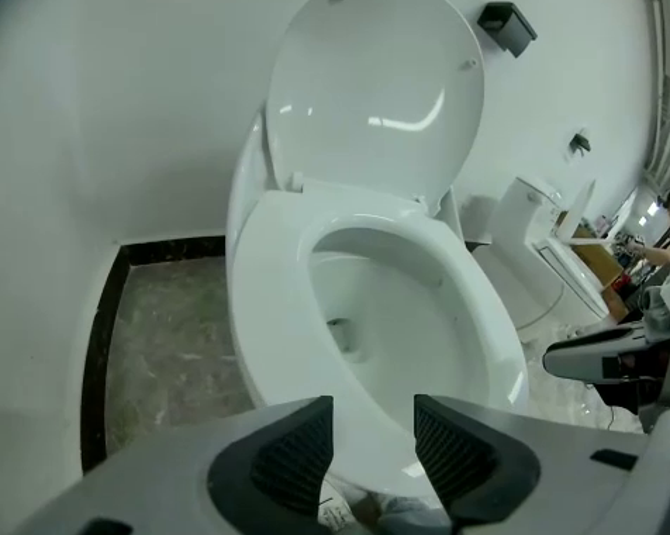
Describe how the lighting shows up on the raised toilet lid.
The glossy lid has bright white reflections on it.

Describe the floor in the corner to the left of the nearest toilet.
Grey, mottled floor with a dark border

In this picture, how far from the camera is the bowl near column 379, row 323 (cm)? Leave out the unit.
43.3

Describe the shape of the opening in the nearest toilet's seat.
The opening is a rounded oval.

